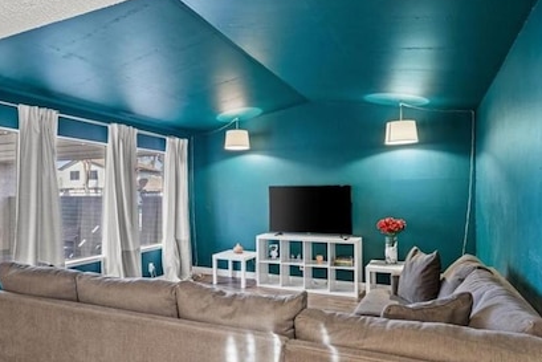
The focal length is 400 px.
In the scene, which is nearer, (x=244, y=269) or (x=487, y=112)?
(x=487, y=112)

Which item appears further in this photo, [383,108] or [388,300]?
[383,108]

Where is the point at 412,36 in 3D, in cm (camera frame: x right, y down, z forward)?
(100, -103, 305)

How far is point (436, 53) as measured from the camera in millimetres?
3374

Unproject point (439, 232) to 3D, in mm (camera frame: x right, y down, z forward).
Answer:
(2123, 670, 5367)

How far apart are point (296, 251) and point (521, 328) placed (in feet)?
14.9

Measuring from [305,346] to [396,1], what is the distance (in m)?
2.06

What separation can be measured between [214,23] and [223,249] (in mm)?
4171

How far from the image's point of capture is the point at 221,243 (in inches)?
260

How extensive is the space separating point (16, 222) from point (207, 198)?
329cm

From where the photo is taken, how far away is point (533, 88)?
2.46 meters

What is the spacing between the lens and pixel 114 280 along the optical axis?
2036 mm

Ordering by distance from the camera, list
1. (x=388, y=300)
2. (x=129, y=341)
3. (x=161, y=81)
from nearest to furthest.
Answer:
(x=129, y=341)
(x=388, y=300)
(x=161, y=81)

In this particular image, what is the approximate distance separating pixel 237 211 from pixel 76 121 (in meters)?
2.82

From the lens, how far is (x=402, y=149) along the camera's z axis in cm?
562

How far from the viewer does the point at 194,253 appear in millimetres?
6801

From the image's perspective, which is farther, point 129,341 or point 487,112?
point 487,112

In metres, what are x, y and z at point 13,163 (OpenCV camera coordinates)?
(-2.66, -0.18, 3.93)

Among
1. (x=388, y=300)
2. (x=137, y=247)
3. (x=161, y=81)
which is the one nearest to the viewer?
(x=388, y=300)

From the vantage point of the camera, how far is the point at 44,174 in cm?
405

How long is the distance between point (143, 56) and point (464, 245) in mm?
4379

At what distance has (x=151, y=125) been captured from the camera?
234 inches

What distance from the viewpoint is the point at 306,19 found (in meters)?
2.94
